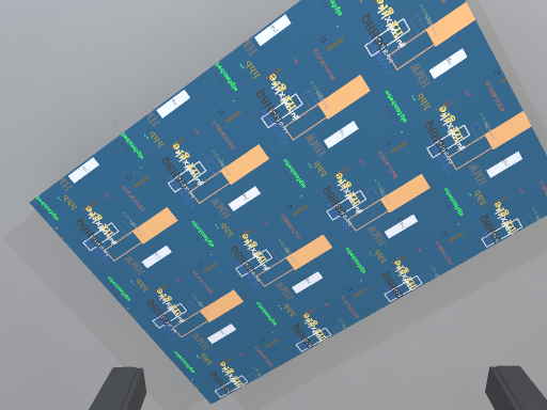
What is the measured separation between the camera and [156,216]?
228 mm

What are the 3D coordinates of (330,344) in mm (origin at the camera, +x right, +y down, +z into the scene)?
(33, 81, 278)

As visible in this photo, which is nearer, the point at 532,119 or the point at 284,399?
the point at 532,119

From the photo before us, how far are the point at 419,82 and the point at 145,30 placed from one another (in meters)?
0.127

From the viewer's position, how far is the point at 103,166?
0.220m

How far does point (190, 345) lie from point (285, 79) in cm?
14.4

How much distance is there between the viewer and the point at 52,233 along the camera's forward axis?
25.8cm

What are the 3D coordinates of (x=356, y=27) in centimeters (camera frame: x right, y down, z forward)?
(3.4, -7.4, 19.8)

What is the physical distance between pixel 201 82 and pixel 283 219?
7.3cm

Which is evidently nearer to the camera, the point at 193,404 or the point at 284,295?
the point at 284,295

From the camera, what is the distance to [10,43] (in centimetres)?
22.6

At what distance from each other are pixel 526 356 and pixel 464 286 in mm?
61

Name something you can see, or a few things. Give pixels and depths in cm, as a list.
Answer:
- book [305, 184]: 22.1 cm

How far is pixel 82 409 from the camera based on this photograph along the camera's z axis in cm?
29.7

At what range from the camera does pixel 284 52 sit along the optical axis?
0.663 ft

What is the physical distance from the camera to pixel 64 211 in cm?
22.8

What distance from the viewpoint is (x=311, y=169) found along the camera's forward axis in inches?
8.60

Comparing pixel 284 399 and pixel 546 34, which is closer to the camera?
pixel 546 34
